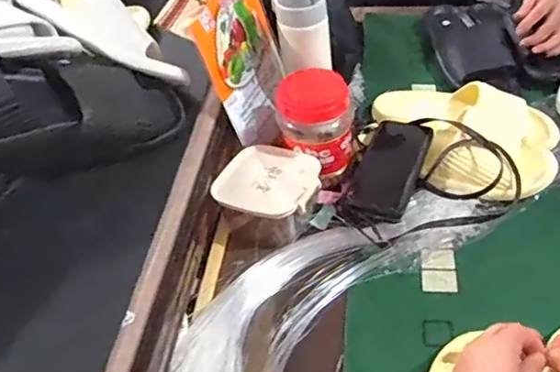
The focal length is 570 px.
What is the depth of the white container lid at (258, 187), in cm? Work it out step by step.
Edge pixels: (211, 183), (321, 183)
True size ≈ 12.9 cm
Size in pixels = 321 − 211 = 110 px
Depth = focal length × true size / size in pixels = 570 × 12.9 / 110 = 66.8 cm
